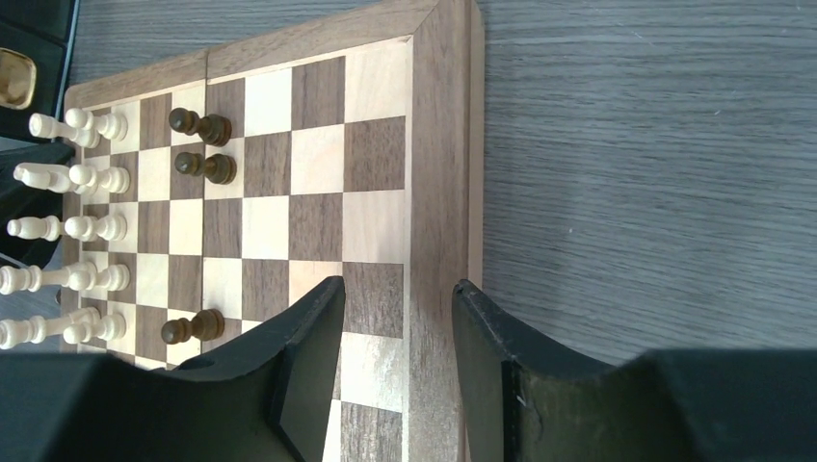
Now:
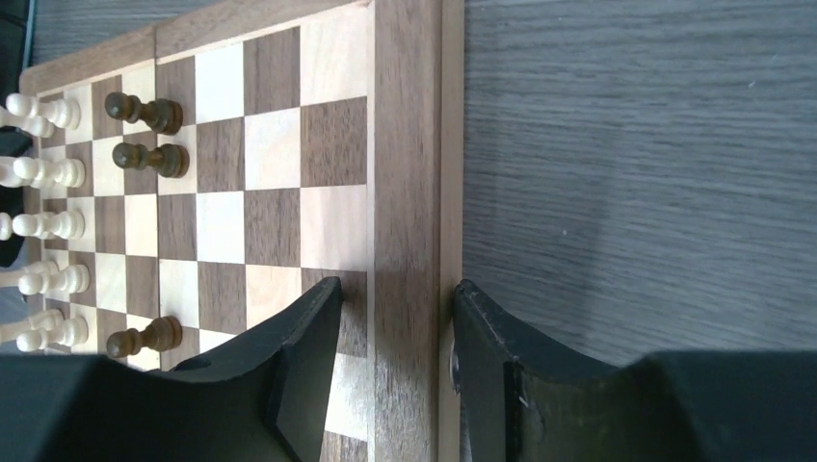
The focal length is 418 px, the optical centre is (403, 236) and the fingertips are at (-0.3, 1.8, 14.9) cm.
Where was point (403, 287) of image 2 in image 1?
[436, 276]
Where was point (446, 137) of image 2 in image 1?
[472, 151]
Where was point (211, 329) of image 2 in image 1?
[254, 320]
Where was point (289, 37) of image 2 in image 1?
[335, 64]
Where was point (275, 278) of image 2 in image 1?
[317, 272]
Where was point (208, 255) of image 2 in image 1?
[252, 253]
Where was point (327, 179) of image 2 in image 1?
[368, 185]
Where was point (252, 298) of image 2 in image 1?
[295, 291]
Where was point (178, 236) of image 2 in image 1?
[223, 236]
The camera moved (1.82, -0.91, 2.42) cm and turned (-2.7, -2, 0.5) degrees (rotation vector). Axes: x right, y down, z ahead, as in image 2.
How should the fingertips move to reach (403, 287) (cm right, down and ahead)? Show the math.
Match in image 1: (436, 276)
Lens distortion: small
With the camera's turn undone = (436, 276) rotated by (2.7, 2, -0.5) degrees = (451, 256)
Disparity in x = 451 − 403 = 48 px
Pixels from centre = 451 − 403 = 48 px
Depth = (focal length × move right − pixels from centre × move ahead) / disparity = (418 × 1.82 − 48 × 2.42) / 48 = (760.76 − 116.16) / 48 = 644.6 / 48 = 13.4 cm
Right of the camera = (x − centre x) × depth / focal length = (403 − 403) × 13.4 / 418 = 0.0 cm
Down from the camera = (y − centre y) × depth / focal length = (287 − 236) × 13.4 / 418 = 1.6 cm
From the fingertips = (right, down, depth) − fingertips = (0.0, 1.6, 13.4) − (-0.3, 1.8, 14.9) = (0.3, -0.2, -1.5) cm
Between the fingers? maybe
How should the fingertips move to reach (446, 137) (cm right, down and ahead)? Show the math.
Match in image 1: (472, 151)
Lens distortion: small
With the camera's turn undone = (472, 151) rotated by (2.7, 2, -0.5) degrees = (487, 129)
Disparity in x = 487 − 446 = 41 px
Pixels from centre = 487 − 403 = 84 px
Depth = (focal length × move right − pixels from centre × move ahead) / disparity = (418 × 1.82 − 84 × 2.42) / 41 = (760.76 − 203.28) / 41 = 557.48 / 41 = 13.6 cm
Right of the camera = (x − centre x) × depth / focal length = (446 − 403) × 13.6 / 418 = 1.4 cm
Down from the camera = (y − centre y) × depth / focal length = (137 − 236) × 13.6 / 418 = -3.2 cm
From the fingertips = (right, down, depth) − fingertips = (1.4, -3.2, 13.6) − (-0.3, 1.8, 14.9) = (1.7, -5.0, -1.3) cm
Between the fingers? no
